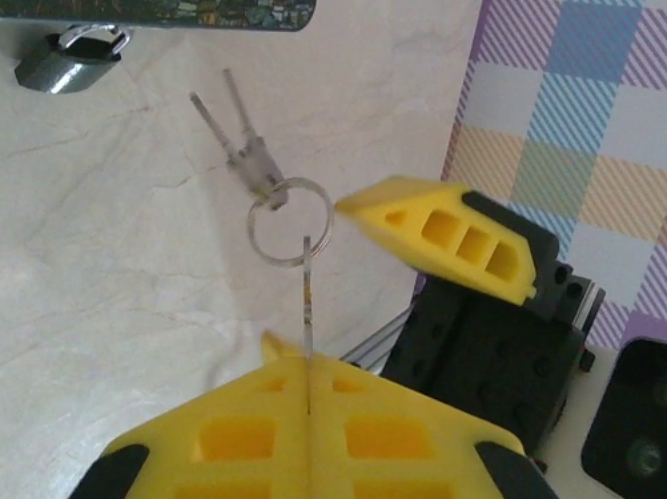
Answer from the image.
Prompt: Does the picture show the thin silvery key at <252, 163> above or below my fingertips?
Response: Above

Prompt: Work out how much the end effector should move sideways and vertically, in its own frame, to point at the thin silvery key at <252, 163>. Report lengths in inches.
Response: Left: 1.4 in / down: 2.7 in

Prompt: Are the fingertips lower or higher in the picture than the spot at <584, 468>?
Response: Higher

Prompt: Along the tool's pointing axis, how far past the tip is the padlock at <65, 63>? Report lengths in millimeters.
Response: 135 mm

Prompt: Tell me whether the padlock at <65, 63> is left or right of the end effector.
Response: Left

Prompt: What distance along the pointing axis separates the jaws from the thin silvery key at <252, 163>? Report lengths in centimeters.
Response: 26.2 cm

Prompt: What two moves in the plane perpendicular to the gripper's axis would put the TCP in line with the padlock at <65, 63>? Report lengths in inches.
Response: Left: 3.7 in / up: 1.1 in

